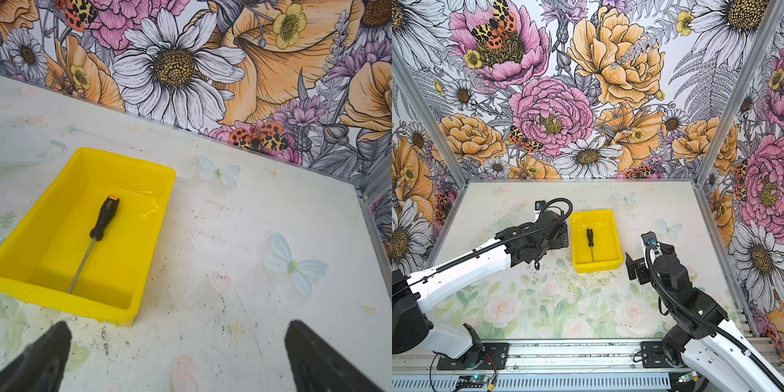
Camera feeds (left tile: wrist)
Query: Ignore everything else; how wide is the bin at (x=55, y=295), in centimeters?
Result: It's about 17.6 centimeters across.
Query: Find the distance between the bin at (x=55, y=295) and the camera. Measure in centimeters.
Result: Depth: 23.2 centimeters.
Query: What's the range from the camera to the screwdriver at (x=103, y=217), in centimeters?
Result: 36.4 centimeters.
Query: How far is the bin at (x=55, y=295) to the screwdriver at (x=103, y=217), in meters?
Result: I'd say 0.150 meters.
